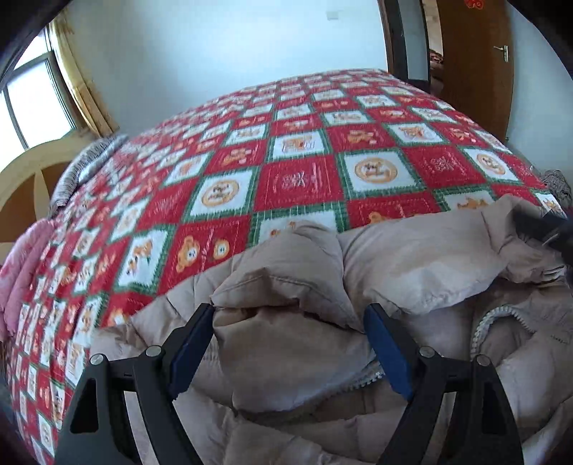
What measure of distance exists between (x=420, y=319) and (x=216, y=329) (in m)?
0.108

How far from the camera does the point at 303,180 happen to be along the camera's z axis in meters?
0.242

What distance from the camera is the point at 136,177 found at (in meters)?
0.433

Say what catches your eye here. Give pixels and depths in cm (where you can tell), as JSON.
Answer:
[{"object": "beige puffer jacket", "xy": [411, 264], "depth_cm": 10.5}, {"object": "wooden headboard", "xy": [32, 171]}]

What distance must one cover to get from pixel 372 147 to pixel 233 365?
289 mm

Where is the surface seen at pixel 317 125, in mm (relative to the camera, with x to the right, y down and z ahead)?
(50, -209, 340)

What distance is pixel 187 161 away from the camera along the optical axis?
14.36 inches

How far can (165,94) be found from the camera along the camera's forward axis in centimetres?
139.6

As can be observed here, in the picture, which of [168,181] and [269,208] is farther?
[168,181]

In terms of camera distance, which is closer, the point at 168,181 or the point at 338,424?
the point at 338,424

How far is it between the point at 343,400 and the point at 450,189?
224 mm

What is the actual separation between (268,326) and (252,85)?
1980 millimetres

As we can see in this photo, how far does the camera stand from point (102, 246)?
0.286m

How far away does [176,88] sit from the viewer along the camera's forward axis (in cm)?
137.8

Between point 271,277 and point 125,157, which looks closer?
point 271,277

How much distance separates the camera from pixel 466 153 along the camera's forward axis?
217mm

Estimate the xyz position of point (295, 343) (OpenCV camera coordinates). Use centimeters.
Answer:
(0.3, 4.5, 9.3)

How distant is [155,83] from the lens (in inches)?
50.77
